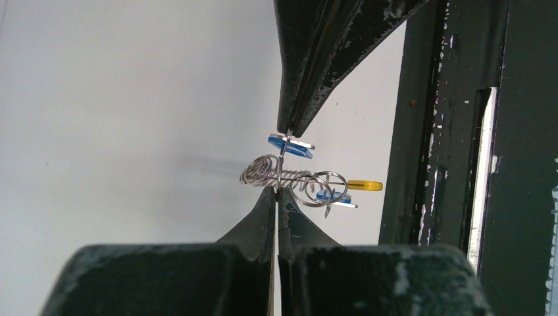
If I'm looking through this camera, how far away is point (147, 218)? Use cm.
Around 41 cm.
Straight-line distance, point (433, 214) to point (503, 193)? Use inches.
Around 3 in.
